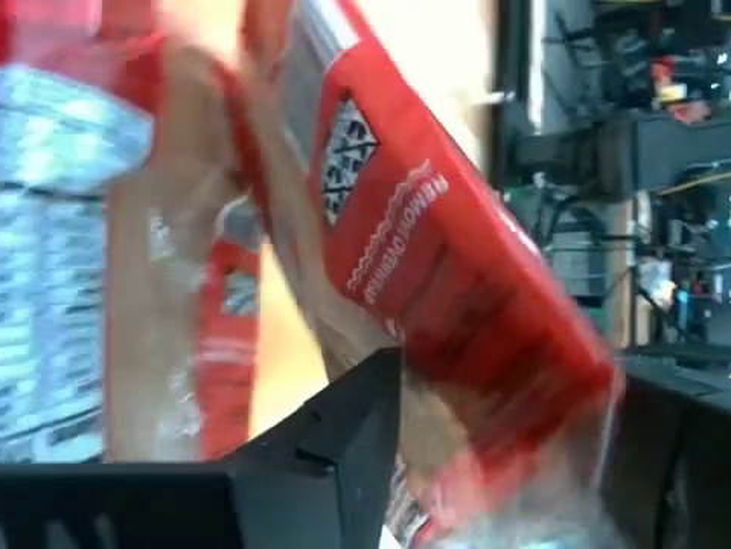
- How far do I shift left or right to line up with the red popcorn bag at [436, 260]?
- 8 mm to the left.
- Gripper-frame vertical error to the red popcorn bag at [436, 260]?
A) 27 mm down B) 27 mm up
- B)
